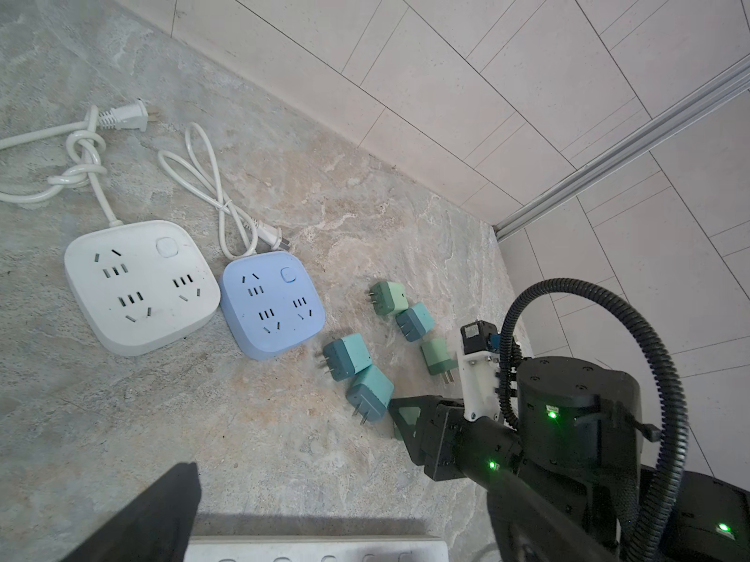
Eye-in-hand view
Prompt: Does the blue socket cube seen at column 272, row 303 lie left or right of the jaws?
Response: Left.

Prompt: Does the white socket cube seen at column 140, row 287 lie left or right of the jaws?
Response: Left.

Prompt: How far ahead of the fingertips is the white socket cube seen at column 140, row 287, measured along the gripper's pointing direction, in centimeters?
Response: 17.4 centimeters.

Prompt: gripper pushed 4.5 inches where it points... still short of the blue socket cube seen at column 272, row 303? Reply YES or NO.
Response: YES.

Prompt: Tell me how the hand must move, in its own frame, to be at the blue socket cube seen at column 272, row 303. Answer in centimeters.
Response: 7.0 centimeters left; 6.0 centimeters down; 22.3 centimeters forward.

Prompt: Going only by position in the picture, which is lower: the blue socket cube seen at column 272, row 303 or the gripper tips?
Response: The gripper tips.

